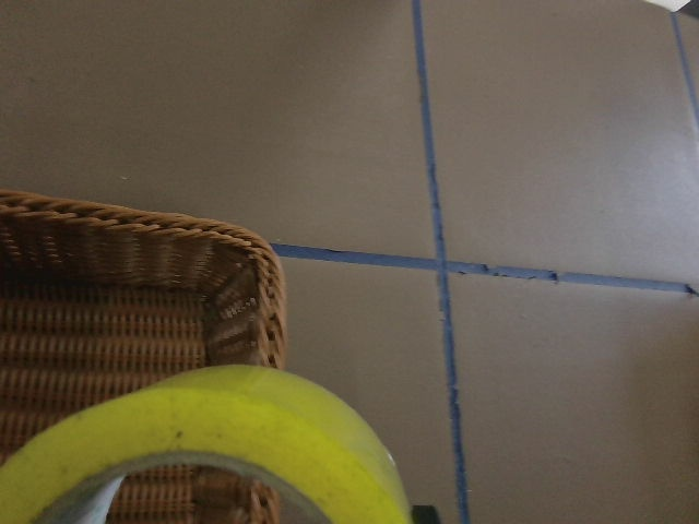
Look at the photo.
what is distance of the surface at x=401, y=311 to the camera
Approximately 42.2 centimetres.
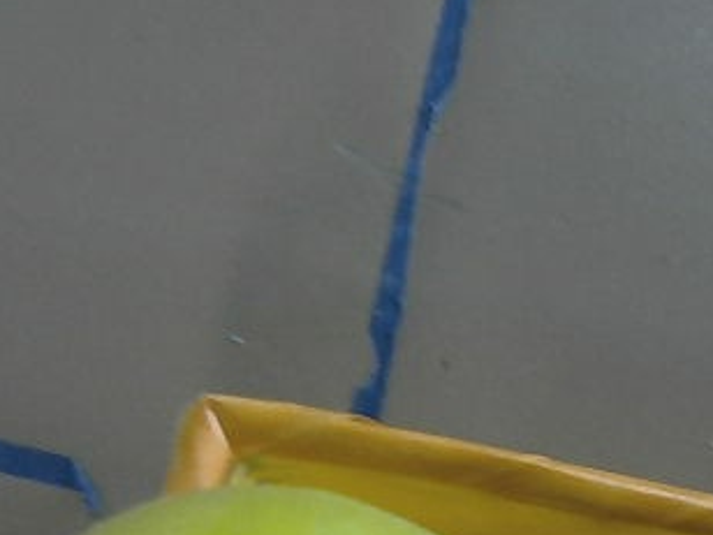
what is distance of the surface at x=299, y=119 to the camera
Approximately 35.5 centimetres.
